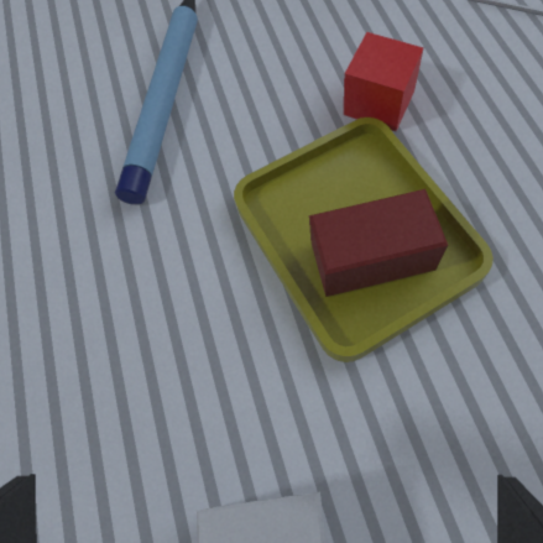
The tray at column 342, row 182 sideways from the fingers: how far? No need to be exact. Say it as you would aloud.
Right two centimetres.
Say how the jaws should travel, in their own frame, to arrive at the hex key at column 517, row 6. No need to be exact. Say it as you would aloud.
Right thirteen centimetres / up nineteen centimetres / forward twenty centimetres.
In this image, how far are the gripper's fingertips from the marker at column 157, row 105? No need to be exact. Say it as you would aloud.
Twenty-one centimetres.
